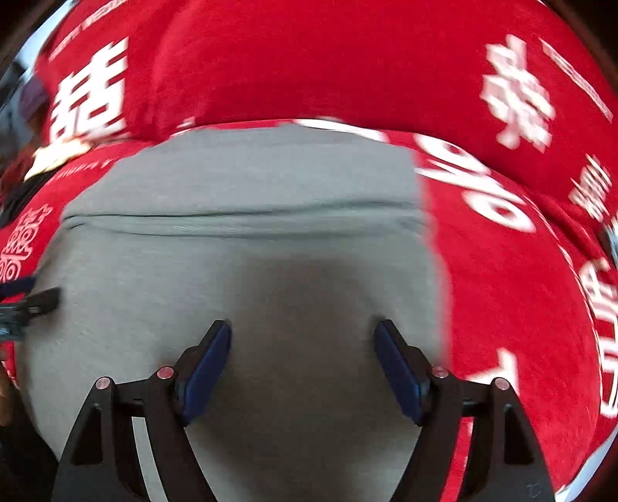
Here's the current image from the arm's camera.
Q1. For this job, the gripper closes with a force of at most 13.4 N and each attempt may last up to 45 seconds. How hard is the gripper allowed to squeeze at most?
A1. The gripper may squeeze with a force of at most 13.4 N.

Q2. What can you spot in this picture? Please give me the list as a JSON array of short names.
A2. ["grey fabric", "red fabric with white characters", "black gripper fingers with blue pads"]

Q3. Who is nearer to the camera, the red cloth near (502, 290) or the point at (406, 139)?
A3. The red cloth near (502, 290)

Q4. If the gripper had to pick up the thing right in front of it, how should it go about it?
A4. Pinch an edge and lift gently.

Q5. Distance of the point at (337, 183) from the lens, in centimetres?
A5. 17.8 cm

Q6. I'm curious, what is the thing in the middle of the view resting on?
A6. The grey fabric is resting on the red fabric with white characters.

